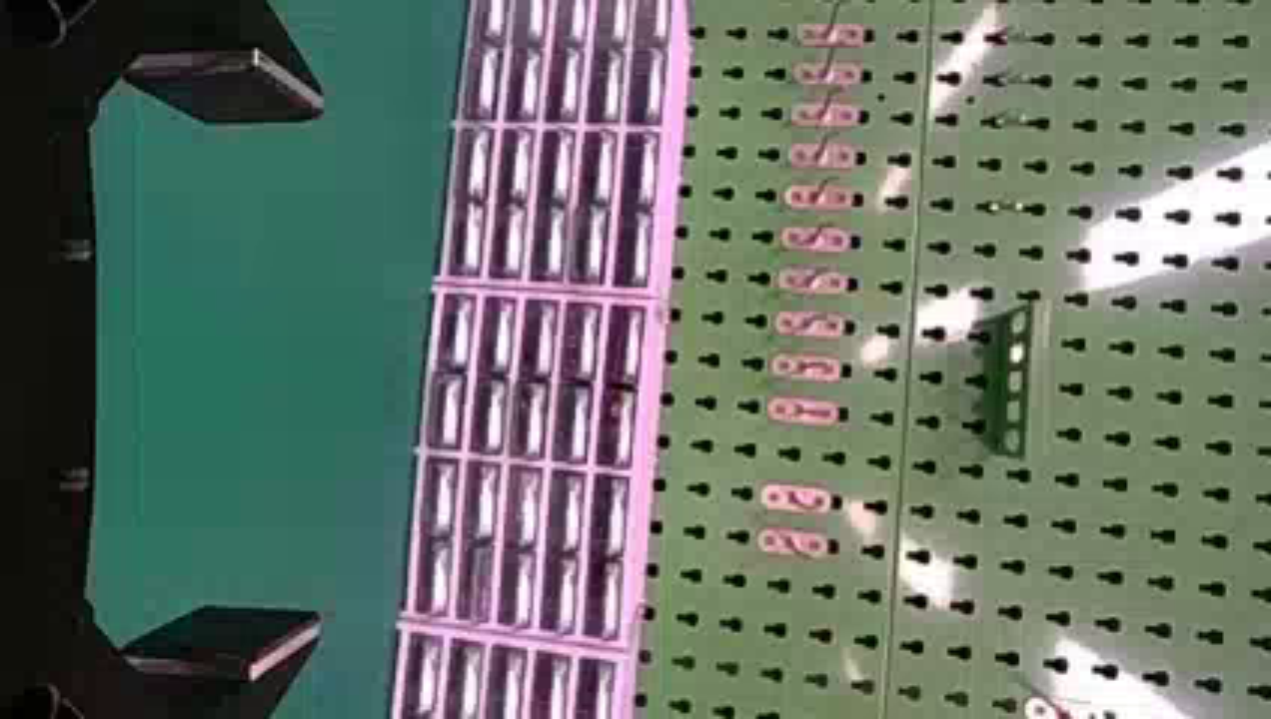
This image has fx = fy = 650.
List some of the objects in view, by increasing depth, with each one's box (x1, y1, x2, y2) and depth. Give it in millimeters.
1. pink storage rack: [393, 0, 689, 719]; 615 mm
2. green pegboard holder: [965, 306, 1034, 458]; 696 mm
3. green pegboard: [641, 0, 1271, 719]; 704 mm

